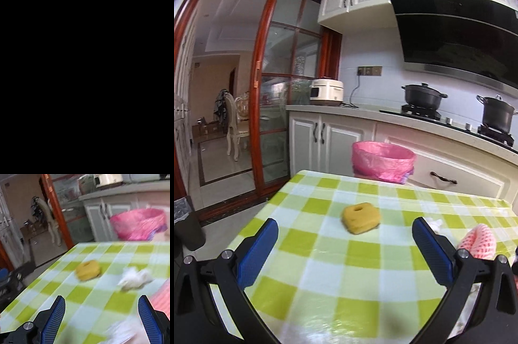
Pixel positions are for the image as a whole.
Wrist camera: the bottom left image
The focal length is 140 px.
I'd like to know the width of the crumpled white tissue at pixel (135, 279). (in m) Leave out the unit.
0.050
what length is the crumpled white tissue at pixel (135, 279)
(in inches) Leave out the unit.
2.9
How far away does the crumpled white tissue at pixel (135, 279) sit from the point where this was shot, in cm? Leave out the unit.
29.1
